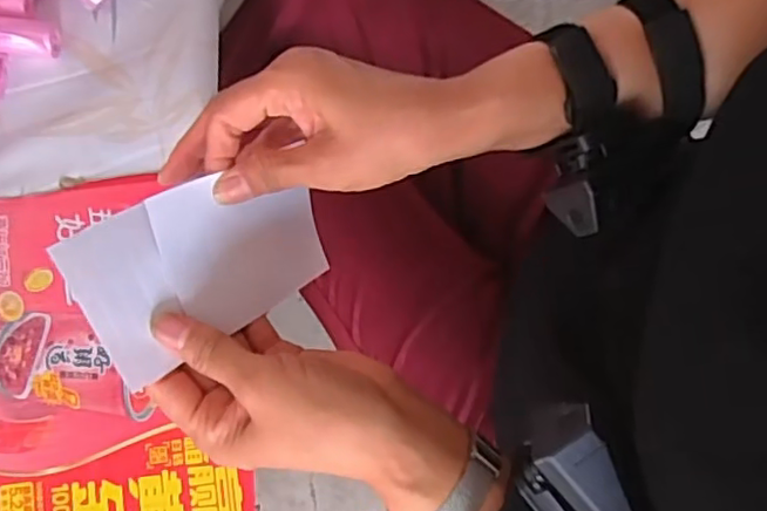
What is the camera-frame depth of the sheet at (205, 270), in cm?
37.2
